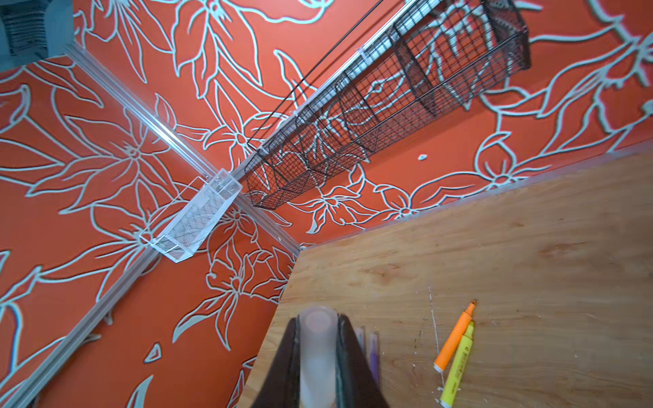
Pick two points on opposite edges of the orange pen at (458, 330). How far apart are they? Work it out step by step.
Real size ≈ 12.4 cm
Edge pixels: (436, 370), (476, 302)
Apparent size = √((476 - 436)² + (370 - 302)²) = 79 px
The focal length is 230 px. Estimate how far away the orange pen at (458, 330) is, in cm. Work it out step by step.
Distance = focal length × real size / apparent size = 230 × 12.4 / 79 = 36.1 cm
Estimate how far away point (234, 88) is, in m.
0.58
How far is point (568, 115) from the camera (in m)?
0.40
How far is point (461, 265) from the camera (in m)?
0.45
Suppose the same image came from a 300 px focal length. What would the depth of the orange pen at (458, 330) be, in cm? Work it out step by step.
Distance = focal length × real size / apparent size = 300 × 12.4 / 79 = 47.1 cm
